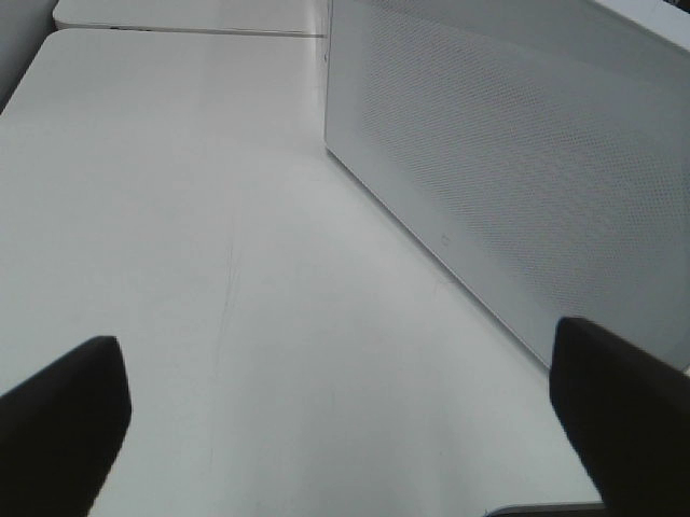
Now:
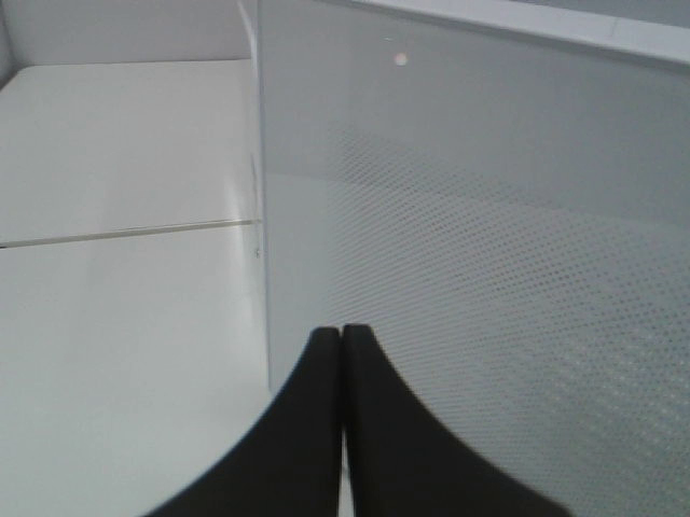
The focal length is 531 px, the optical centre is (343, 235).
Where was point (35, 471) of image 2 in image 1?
[224, 145]
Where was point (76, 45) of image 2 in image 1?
out of view
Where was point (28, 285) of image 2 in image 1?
[209, 46]
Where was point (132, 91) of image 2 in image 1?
out of view
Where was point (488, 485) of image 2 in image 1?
on the gripper
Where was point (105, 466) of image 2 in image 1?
[262, 150]
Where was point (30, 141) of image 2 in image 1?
out of view
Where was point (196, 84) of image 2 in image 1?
out of view
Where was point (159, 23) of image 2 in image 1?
out of view
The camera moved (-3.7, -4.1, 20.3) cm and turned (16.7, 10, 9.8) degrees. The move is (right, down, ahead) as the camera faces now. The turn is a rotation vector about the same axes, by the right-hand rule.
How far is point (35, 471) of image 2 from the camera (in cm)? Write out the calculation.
In image 1: (224, 145)
Lens distortion: small
Corrected for the turn = (224, 145) rotated by (-16.7, -10, -9.8) degrees = (121, 331)
Shift in y = 331 − 471 = -140 px
Pixels from centre = 331 − 235 = 96 px
Depth = (focal length × move down − pixels from centre × move ahead) / shift = (531 × (-4.1) − 96 × 20.3) / (-140) = (-2177.1 − 1948.8) / (-140) = -4125.9 / (-140) = 29.5 cm
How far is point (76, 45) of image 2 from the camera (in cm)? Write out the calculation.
In image 1: out of view, so can't triangulate
Depth by eye ≈ 87.2 cm
